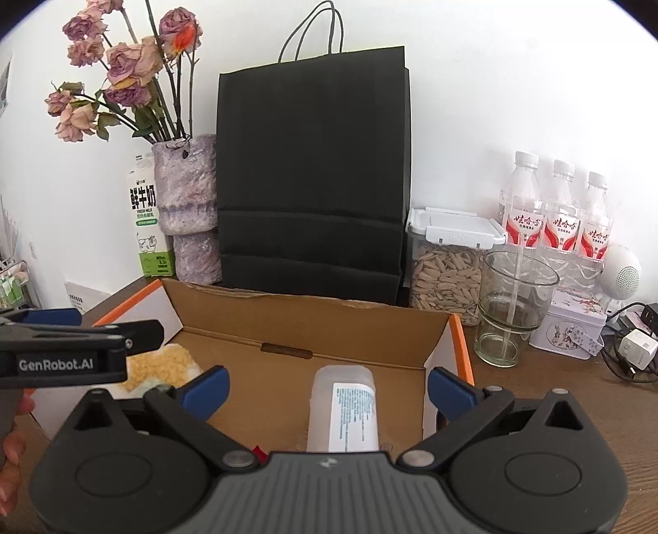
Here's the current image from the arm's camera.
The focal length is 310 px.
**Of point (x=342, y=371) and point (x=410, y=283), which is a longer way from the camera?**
point (x=410, y=283)

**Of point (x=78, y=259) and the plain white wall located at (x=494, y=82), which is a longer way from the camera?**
point (x=78, y=259)

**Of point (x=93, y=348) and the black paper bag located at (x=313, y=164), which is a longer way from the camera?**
black paper bag located at (x=313, y=164)

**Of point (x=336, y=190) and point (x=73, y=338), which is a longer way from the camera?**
point (x=336, y=190)

